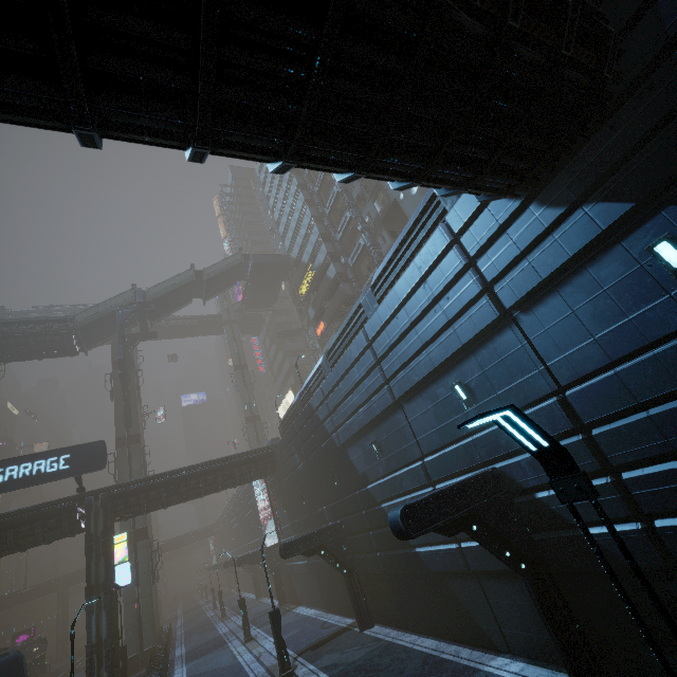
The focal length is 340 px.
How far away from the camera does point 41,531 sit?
2178 centimetres

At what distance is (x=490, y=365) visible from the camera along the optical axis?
386 inches

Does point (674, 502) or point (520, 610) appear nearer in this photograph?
point (674, 502)

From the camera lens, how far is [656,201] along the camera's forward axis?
20.7ft

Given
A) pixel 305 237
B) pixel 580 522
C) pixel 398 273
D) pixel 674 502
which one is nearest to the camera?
pixel 580 522

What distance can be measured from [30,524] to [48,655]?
313 ft

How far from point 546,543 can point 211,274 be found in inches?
1691

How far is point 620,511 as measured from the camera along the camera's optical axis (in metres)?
7.12

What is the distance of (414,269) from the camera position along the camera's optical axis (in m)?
11.9

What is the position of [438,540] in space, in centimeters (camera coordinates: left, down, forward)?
(-359, 723, 1215)

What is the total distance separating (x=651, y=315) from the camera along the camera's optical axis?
6539 mm

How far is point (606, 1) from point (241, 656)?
102 ft

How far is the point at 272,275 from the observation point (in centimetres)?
5031

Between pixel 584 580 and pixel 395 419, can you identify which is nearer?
pixel 584 580

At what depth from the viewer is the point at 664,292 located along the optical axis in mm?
6328

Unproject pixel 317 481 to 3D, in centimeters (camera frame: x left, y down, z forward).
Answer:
(134, 934, 2206)

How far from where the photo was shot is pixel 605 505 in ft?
24.1

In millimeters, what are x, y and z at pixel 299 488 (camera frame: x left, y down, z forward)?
(2880, 11165, 25250)

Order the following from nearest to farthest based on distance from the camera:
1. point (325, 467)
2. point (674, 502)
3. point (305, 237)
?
point (674, 502), point (325, 467), point (305, 237)

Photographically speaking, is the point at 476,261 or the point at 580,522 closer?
the point at 580,522

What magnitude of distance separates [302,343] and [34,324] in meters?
36.7

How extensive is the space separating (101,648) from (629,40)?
36.4 metres

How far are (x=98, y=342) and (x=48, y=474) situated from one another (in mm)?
20013
